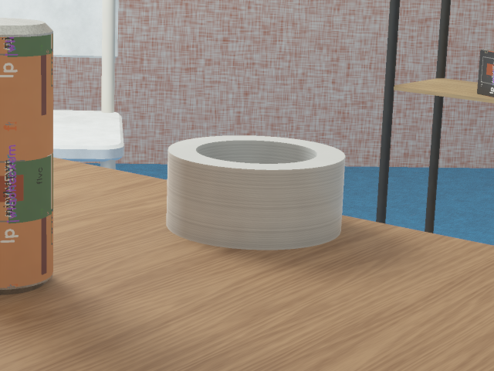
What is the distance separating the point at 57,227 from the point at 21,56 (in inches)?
7.05

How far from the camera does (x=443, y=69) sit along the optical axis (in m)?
2.089

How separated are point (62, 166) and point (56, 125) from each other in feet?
4.816

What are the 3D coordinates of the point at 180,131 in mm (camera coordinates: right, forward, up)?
(-246, 4236, 201)

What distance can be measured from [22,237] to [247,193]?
0.149m

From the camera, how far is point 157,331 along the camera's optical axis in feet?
1.746

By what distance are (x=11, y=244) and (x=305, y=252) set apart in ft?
0.603

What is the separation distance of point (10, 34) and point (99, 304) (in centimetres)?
13.8

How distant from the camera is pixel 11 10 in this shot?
8.013 feet

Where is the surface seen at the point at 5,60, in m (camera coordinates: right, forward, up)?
(-0.115, 0.546, 0.059)

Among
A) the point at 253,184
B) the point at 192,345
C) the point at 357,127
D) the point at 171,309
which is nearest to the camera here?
the point at 192,345

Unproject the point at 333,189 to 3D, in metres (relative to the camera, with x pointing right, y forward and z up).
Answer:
(0.052, 0.691, -0.003)

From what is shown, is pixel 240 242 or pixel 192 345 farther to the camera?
pixel 240 242

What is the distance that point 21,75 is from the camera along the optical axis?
0.551 meters

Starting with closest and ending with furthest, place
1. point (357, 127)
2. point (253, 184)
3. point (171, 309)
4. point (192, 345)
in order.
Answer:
point (192, 345)
point (171, 309)
point (253, 184)
point (357, 127)

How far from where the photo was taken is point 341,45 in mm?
4237

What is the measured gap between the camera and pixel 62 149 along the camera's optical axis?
83.44 inches

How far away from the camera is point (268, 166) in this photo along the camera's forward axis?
2.205 ft

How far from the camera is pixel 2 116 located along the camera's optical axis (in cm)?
55.1

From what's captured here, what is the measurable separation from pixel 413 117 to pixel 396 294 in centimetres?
378.2

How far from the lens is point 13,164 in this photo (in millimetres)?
558

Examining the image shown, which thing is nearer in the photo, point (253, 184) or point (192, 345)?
point (192, 345)
